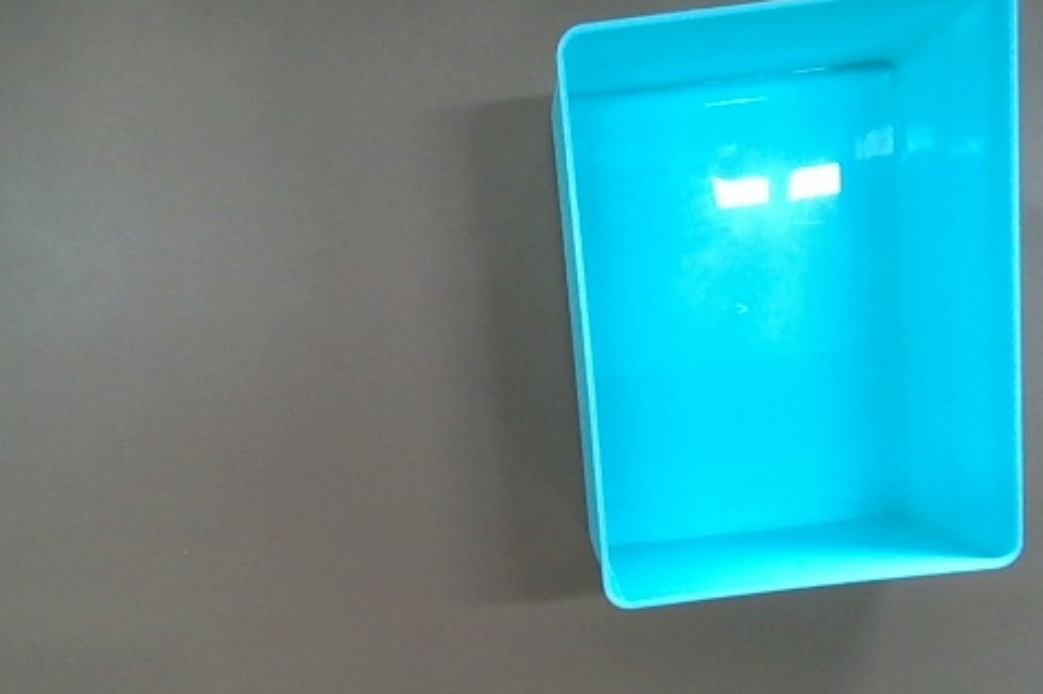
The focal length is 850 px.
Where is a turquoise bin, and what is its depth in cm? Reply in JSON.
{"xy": [791, 295], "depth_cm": 55.9}
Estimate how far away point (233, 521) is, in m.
0.589
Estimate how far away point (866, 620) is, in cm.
59.3
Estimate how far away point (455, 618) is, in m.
0.597
